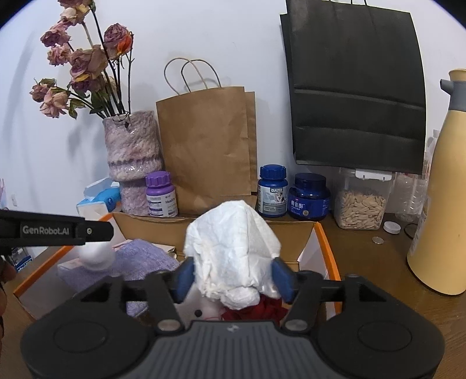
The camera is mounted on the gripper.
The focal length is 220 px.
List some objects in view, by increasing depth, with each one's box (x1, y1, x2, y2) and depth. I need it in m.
- purple cloth: [58, 239, 179, 317], 0.235 m
- black paper bag: [281, 0, 426, 173], 0.263 m
- clear plastic seed container: [334, 168, 394, 230], 0.347 m
- dark blue jar: [288, 173, 331, 221], 0.400 m
- brown paper bag: [156, 59, 251, 215], 0.401 m
- textured flower vase: [103, 111, 163, 216], 0.401 m
- purple bottle: [146, 171, 178, 217], 0.422 m
- blue supplement bottle: [257, 164, 288, 217], 0.423 m

